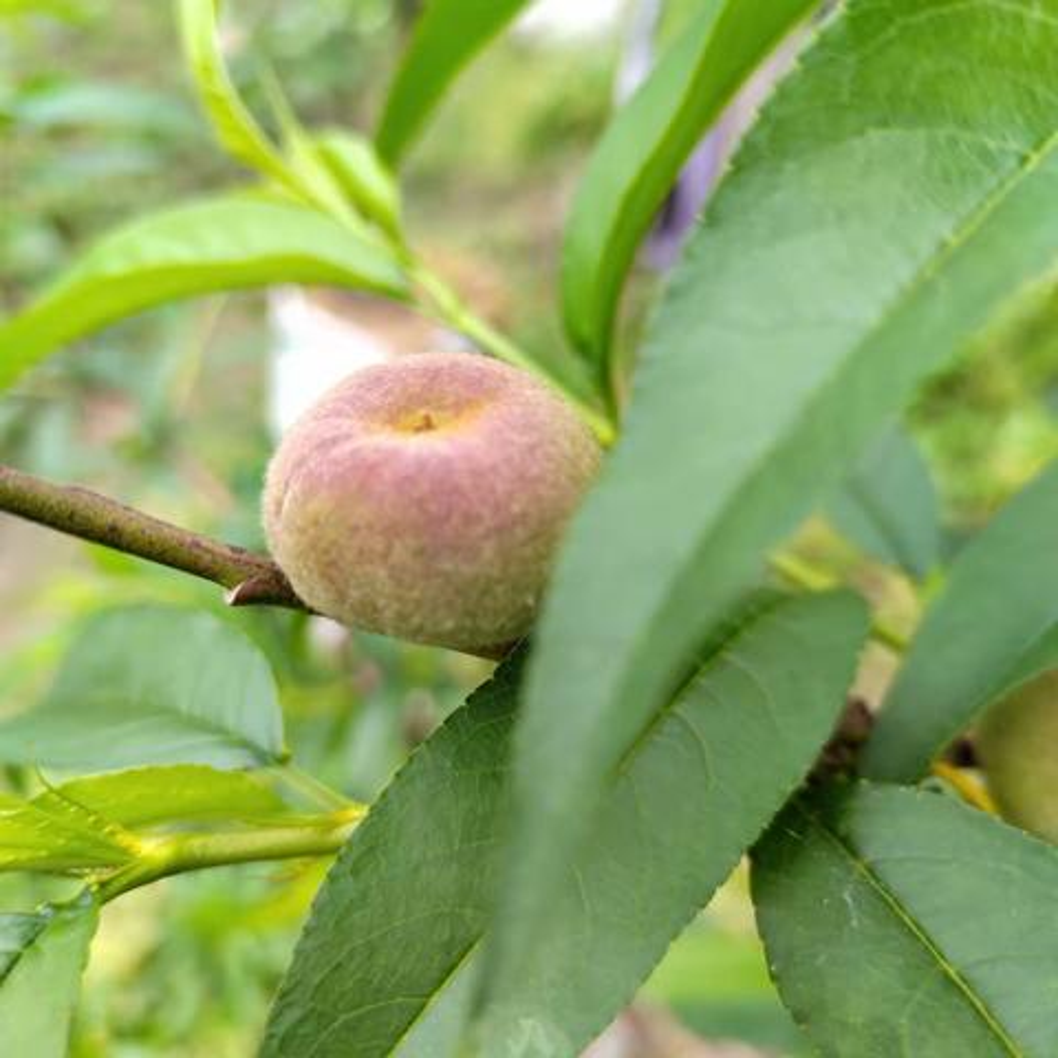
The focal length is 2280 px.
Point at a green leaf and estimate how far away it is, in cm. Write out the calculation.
Pixel: (170, 796)
Endpoints: (1, 825), (283, 801)
Apparent span = √((283 - 1)² + (825 - 801)²) = 283 px
Real span ≈ 3.7 cm
Depth = focal length × real span / apparent span = 2280 × 3.7 / 283 = 29.8 cm
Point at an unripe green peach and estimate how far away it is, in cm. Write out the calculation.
Pixel: (428, 499)
Endpoints: (274, 552), (591, 437)
Apparent span = √((591 - 274)² + (552 - 437)²) = 337 px
Real span ≈ 4.0 cm
Depth = focal length × real span / apparent span = 2280 × 4.0 / 337 = 27.1 cm
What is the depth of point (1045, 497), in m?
0.335
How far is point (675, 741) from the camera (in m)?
0.285
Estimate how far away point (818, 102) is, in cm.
26.6
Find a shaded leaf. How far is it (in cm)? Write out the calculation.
Pixel: (891, 505)
Endpoints: (876, 444), (913, 576)
Apparent span = √((913 - 876)² + (576 - 444)²) = 137 px
Real span ≈ 2.6 cm
Depth = focal length × real span / apparent span = 2280 × 2.6 / 137 = 43.3 cm
